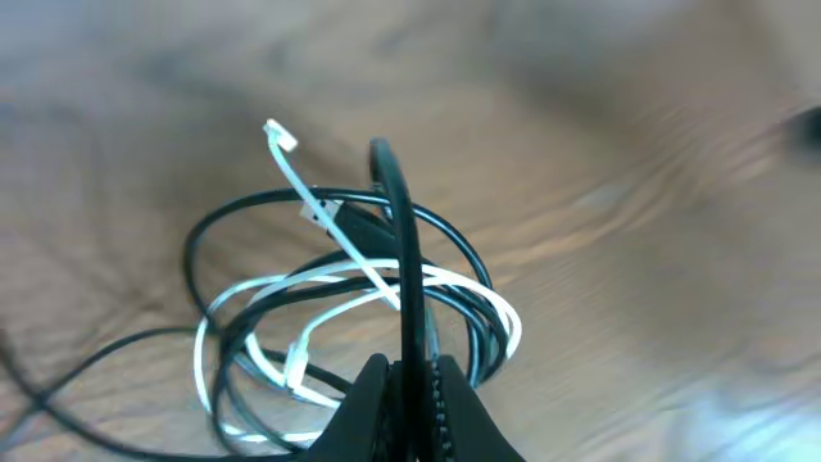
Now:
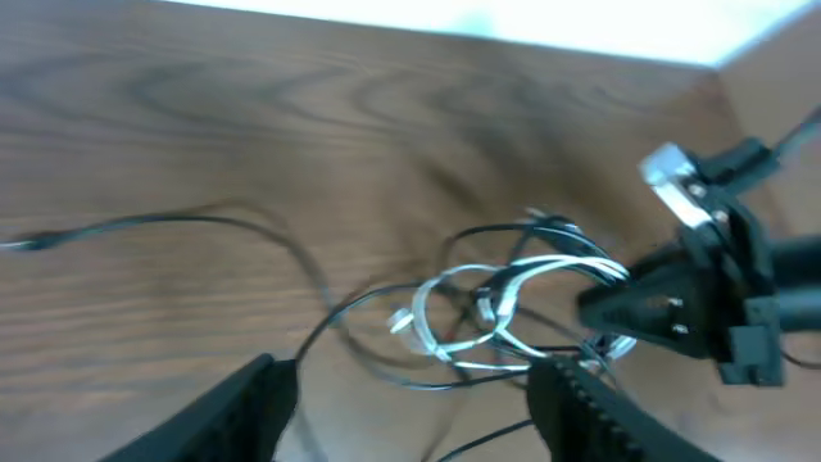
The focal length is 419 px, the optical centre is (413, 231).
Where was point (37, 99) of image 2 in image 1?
out of view
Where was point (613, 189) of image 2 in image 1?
[616, 126]
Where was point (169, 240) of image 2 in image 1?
[33, 282]
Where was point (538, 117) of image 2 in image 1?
[513, 51]
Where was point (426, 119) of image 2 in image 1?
[367, 74]
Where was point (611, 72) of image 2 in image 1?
out of view
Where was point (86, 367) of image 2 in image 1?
out of view
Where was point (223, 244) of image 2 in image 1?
[109, 275]
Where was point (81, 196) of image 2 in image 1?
out of view
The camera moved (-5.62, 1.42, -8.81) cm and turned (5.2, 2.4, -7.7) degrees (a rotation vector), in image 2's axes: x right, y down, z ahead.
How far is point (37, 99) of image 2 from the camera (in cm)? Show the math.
Same point in image 1: out of view, so can't triangulate
Estimated depth: about 32.6 cm
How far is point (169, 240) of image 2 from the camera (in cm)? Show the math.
Same point in image 1: (33, 282)
Lens distortion: small
Without the rotation = (33, 282) rotated by (-5.2, -2.4, 7.7) degrees = (-11, 268)
Parallax in x = -11 - 169 = -180 px
Pixels from centre = -11 - 413 = -424 px
Depth = (focal length * move right - pixels from centre * move ahead) / parallax = (419 * (-5.62) - (-424) * (-8.81)) / (-180) = (-2354.78 - 3735.44) / (-180) = -6090.22 / (-180) = 33.8 cm
